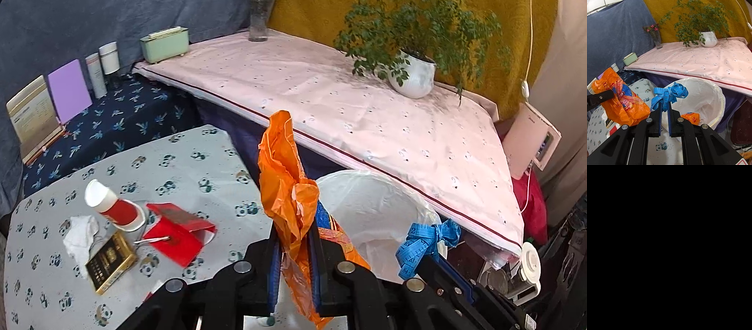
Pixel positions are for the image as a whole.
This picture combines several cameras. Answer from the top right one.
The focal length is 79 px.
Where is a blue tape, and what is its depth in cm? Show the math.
Pixel: (668, 96)
Endpoints: (651, 102), (688, 91)
Size in pixels = sqrt((688 - 651)**2 + (102 - 91)**2) = 39 px
Actual size ~ 6.4 cm
Distance = focal length * actual size / size in pixels = 79 * 6.4 / 39 = 13.0 cm
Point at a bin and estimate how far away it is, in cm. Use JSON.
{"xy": [708, 96], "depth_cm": 31.1}
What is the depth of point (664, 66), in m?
0.464
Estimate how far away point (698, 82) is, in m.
0.328
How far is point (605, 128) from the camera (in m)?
0.292
